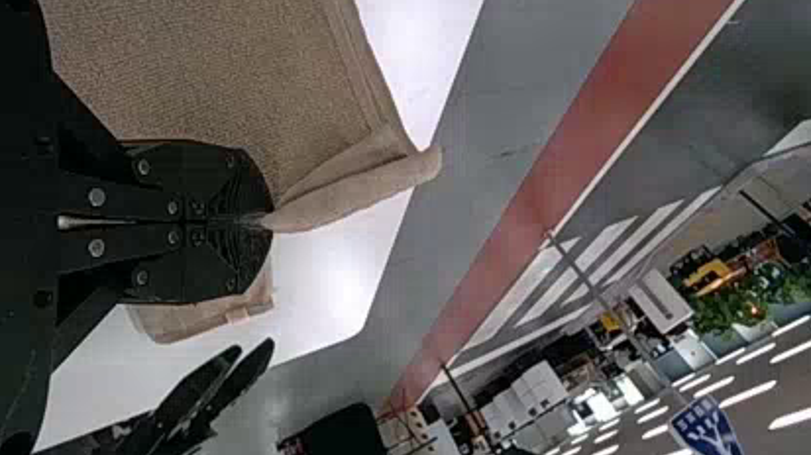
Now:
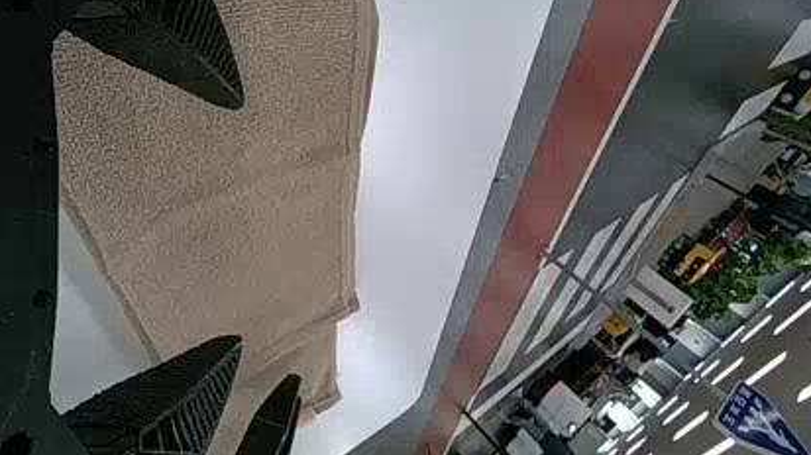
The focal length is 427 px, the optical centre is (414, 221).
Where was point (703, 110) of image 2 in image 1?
[754, 122]
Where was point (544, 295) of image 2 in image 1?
[543, 275]
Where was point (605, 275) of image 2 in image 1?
[610, 270]
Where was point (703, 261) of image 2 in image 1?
[716, 277]
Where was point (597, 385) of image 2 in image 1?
[581, 372]
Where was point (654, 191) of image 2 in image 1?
[681, 196]
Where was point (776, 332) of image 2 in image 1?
[773, 361]
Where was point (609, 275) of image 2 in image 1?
[615, 271]
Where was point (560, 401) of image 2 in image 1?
[540, 378]
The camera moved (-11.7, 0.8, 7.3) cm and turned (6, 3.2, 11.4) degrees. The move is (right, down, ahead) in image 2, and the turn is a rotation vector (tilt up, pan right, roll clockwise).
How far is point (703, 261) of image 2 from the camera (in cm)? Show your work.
In image 1: (716, 277)
Lens distortion: small
Without the rotation = (716, 277) rotated by (-6, -3.2, -11.4) degrees = (694, 262)
Parallax in x = 694 − 703 = -9 px, too small to triangulate
Estimated depth ≈ 797.7 cm
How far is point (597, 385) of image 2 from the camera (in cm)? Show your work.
In image 1: (581, 372)
Lens distortion: small
Without the rotation = (581, 372) rotated by (-6, -3.2, -11.4) degrees = (591, 385)
Parallax in x = 591 − 597 = -6 px, too small to triangulate
Estimated depth ≈ 901.1 cm
